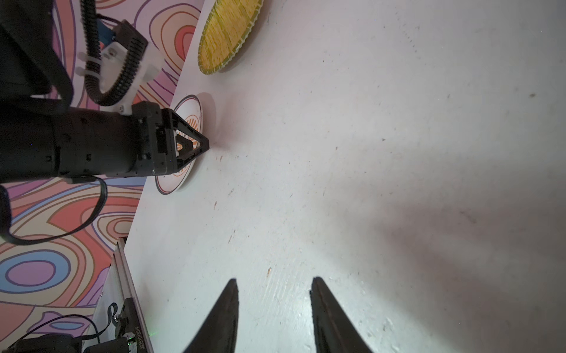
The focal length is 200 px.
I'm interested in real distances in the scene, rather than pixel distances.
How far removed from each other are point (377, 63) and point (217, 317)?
0.196 meters

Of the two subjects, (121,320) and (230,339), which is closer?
(230,339)

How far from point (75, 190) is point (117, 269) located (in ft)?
0.657

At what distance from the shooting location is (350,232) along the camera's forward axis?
0.495 ft

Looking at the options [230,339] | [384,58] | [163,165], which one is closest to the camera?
[230,339]

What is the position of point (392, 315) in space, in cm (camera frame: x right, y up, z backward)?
(7.5, -8.1, -12.4)

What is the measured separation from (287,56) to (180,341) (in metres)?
0.368

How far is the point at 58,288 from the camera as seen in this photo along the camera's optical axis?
0.479m

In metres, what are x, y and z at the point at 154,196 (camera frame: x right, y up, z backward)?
(-0.261, -0.041, -0.435)

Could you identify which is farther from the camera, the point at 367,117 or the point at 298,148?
the point at 298,148

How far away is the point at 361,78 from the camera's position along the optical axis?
0.565 feet

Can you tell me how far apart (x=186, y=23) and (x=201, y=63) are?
10.73 inches

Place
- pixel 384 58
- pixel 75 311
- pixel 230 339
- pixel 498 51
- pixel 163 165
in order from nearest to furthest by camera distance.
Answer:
pixel 230 339 → pixel 498 51 → pixel 384 58 → pixel 163 165 → pixel 75 311

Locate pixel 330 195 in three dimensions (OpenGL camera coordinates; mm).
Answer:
(48, -15, -168)

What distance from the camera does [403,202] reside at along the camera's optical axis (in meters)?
0.133

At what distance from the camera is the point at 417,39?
0.149m

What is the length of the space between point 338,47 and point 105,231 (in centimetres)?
64.8

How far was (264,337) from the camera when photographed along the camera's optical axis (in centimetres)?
18.0

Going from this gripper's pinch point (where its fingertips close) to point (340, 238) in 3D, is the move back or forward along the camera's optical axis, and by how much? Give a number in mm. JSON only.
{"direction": "forward", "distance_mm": 60}

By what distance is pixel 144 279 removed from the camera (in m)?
0.378

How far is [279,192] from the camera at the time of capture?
205 mm

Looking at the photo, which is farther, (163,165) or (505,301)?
(163,165)

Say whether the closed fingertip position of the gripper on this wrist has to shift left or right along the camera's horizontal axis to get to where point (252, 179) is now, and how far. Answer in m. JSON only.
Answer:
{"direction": "left", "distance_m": 0.030}

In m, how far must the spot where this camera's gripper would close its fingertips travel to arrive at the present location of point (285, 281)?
0.092

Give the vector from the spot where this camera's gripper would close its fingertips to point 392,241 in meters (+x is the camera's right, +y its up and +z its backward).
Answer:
(0.074, 0.010, -0.038)

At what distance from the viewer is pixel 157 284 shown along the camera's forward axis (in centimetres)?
33.6
